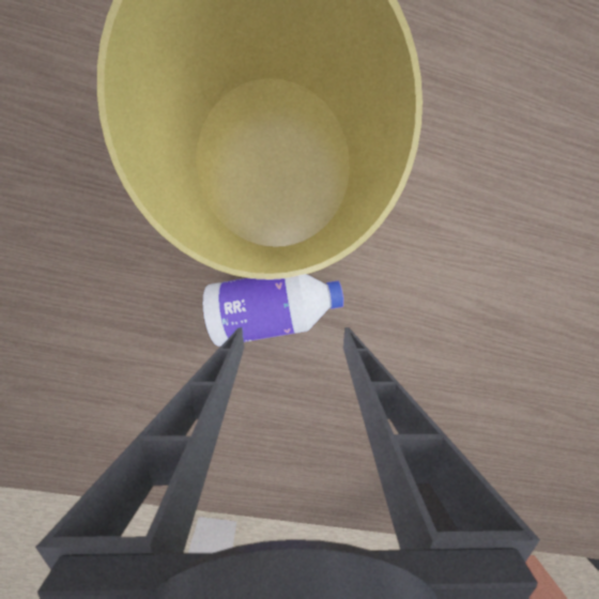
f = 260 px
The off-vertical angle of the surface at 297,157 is 90 degrees.
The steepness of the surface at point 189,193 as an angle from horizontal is 81 degrees.
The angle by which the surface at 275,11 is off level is 86 degrees.
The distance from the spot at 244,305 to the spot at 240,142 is 17 cm.
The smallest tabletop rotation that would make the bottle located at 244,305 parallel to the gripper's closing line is 10 degrees.
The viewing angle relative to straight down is 15 degrees.
